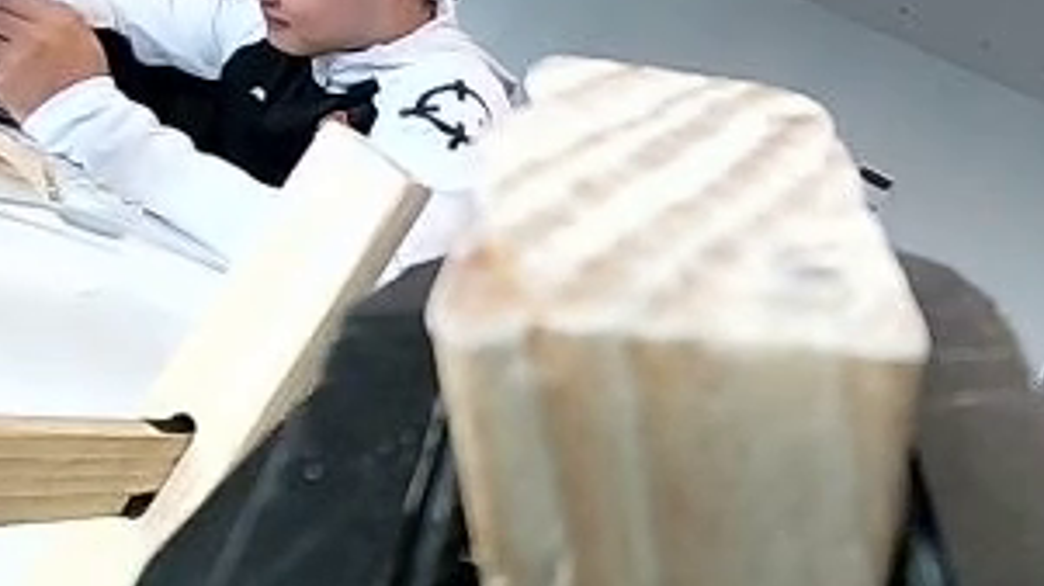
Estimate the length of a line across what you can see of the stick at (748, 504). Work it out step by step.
Real span ≈ 2.5 cm
Edges: (466, 504), (903, 504)
Span in pixels = 903 - 466 = 437 px
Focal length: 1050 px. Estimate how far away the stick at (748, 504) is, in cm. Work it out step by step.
Depth = focal length * real span / span in pixels = 1050 * 2.5 / 437 = 6.0 cm
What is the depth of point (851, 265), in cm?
6.5
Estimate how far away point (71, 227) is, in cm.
76.8
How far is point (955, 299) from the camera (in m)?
0.075
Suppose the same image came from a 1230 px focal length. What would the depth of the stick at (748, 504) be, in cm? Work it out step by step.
Depth = focal length * real span / span in pixels = 1230 * 2.5 / 437 = 7.0 cm
